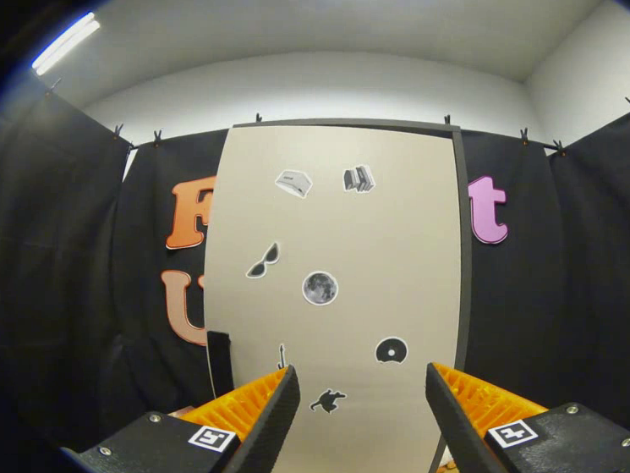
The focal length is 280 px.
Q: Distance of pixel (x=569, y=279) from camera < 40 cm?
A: No.
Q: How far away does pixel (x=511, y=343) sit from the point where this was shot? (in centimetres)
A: 72.8 cm.
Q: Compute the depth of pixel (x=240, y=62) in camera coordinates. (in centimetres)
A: 151.2 cm.
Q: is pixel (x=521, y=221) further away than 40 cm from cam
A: Yes.
